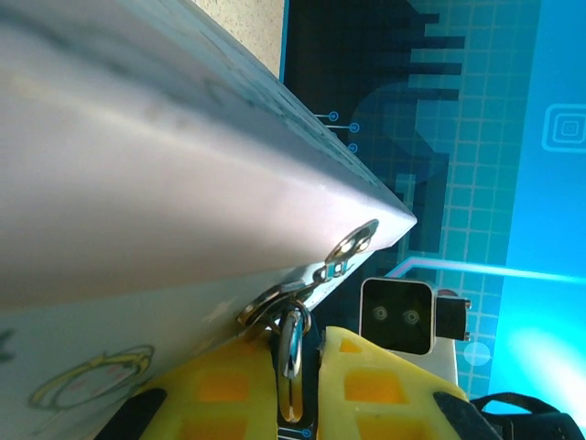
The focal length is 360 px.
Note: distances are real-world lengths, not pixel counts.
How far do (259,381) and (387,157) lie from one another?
61.2 centimetres

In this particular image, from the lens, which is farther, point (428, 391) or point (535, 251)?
point (535, 251)

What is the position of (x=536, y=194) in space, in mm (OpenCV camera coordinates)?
(406, -41, 589)

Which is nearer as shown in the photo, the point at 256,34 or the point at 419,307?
the point at 419,307

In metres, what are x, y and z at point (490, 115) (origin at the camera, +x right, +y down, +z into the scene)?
(0.332, -0.176, 0.595)

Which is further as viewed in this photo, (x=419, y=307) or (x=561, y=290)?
(x=561, y=290)

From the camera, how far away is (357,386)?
0.217ft

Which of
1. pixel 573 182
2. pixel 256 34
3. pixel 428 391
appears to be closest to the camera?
pixel 428 391

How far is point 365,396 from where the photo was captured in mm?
66

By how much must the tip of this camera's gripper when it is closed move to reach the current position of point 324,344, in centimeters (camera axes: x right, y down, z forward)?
(0.6, -0.6, -1.2)

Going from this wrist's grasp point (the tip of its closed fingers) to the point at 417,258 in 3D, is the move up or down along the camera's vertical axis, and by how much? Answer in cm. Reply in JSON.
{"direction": "down", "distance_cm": 3.6}

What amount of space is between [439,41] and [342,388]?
2.224 ft

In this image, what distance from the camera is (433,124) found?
24.20 inches

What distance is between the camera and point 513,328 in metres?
0.61

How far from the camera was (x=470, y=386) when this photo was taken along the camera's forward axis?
2.087ft

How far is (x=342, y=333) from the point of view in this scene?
86mm

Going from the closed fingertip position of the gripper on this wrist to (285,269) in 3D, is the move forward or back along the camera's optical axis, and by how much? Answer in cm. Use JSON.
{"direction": "back", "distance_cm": 1.8}

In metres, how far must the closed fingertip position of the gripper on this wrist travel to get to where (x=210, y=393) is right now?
0.03

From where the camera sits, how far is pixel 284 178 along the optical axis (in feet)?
0.18

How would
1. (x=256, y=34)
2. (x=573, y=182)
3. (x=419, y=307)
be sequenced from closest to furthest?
(x=419, y=307) → (x=256, y=34) → (x=573, y=182)

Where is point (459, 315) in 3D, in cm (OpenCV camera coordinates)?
(9.7, 5.6, 20.6)

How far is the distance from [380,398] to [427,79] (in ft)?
2.12

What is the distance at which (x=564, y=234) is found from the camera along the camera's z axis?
585mm

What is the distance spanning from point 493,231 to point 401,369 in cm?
62.7

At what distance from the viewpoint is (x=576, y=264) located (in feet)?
1.92

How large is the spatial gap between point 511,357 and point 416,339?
54.4cm

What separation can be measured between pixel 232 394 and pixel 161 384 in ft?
0.04
